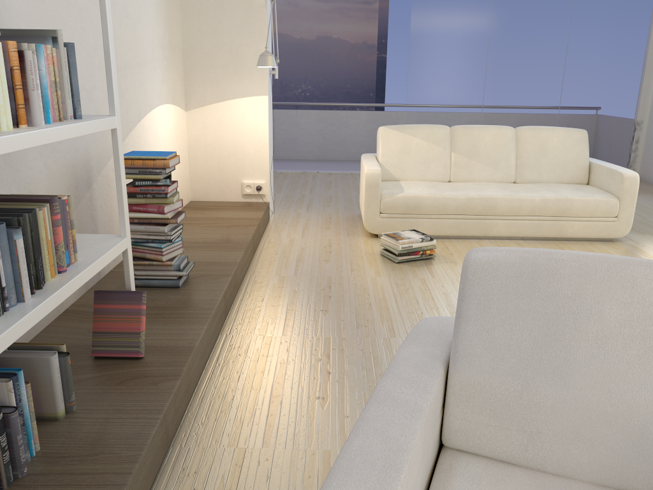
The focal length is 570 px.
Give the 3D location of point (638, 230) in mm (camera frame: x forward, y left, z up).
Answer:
(4971, -2744, 132)

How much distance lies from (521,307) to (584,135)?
4.26m

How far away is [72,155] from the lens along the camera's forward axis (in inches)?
108

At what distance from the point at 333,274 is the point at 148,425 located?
2.06 m

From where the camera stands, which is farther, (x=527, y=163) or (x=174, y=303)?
(x=527, y=163)

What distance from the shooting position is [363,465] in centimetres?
101

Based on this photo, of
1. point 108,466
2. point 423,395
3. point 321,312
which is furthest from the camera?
point 321,312

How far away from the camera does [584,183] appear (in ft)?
16.4

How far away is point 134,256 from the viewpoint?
2994 millimetres

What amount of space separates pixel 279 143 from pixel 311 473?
23.5ft

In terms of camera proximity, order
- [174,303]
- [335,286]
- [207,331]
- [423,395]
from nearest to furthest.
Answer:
[423,395]
[207,331]
[174,303]
[335,286]

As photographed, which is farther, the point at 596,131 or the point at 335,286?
the point at 596,131

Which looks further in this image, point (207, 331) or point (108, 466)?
point (207, 331)

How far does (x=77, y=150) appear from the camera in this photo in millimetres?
2794

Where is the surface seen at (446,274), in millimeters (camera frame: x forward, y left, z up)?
(3768, -801, -193)

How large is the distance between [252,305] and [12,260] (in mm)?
1741

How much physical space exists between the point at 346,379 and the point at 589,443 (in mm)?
1294

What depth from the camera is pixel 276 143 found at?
8.60 meters

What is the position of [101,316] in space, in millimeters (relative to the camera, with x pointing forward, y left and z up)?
(2233, 890, -283)

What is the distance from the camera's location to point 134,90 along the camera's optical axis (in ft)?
11.8

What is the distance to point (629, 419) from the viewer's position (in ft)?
3.96

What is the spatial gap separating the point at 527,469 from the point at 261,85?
4.09 metres

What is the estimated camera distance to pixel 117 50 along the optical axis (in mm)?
3284
